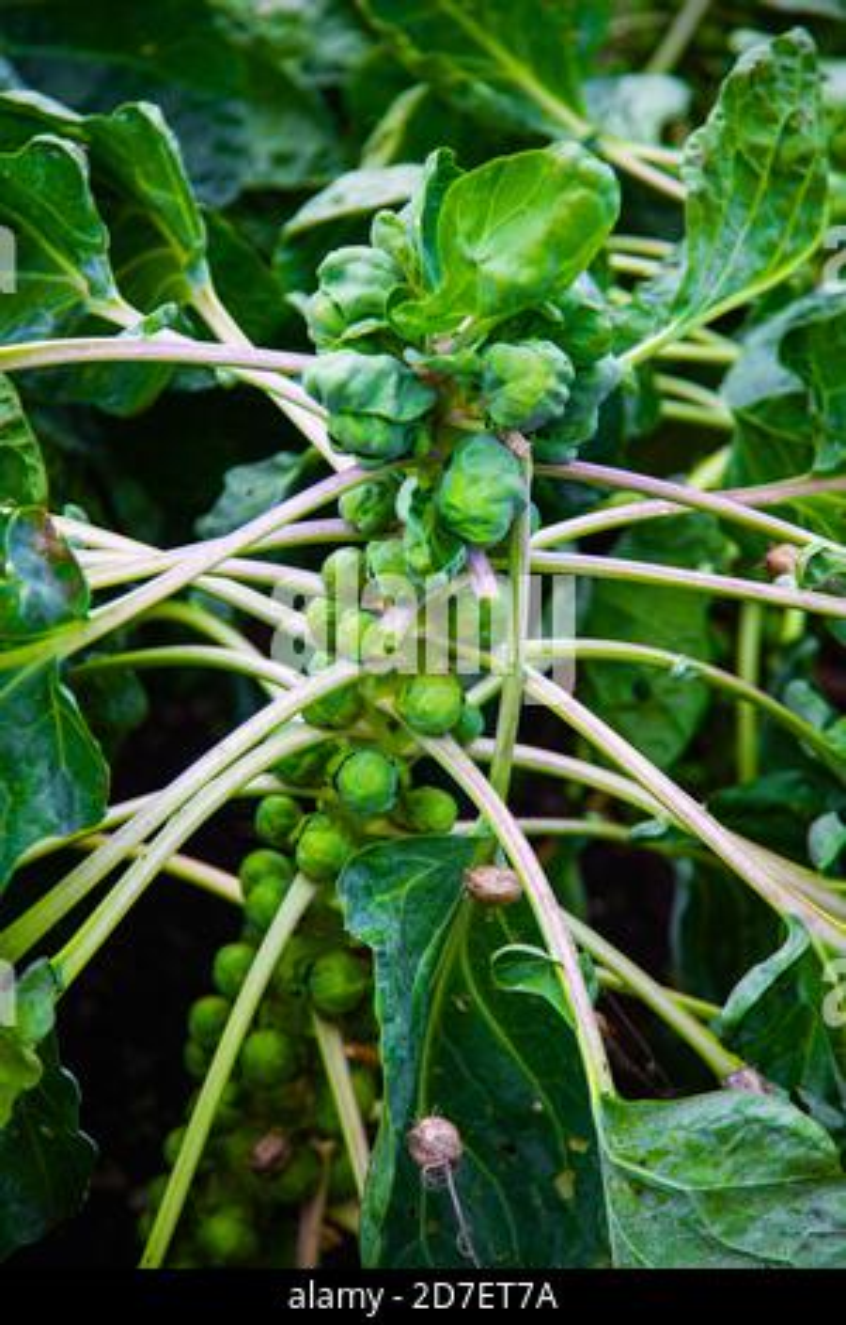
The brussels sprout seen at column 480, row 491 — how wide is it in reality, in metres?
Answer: 0.031
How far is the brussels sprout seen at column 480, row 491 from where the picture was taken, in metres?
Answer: 0.923
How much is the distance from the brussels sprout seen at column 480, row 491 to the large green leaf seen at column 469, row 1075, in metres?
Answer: 0.246
